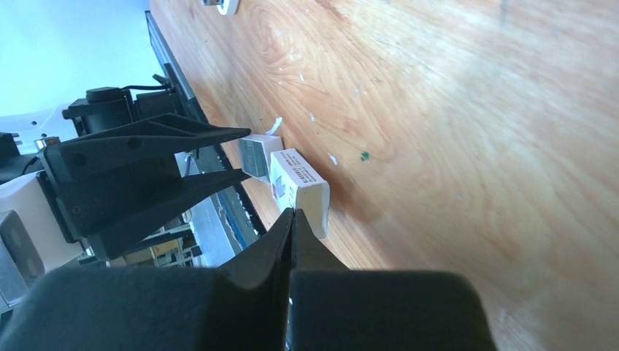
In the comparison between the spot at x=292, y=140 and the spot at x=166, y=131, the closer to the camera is the spot at x=292, y=140.
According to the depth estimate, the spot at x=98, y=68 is 69.8 cm from the camera.
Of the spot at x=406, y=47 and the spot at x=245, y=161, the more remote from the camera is the spot at x=245, y=161.
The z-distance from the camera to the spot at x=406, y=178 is 11.6 cm.
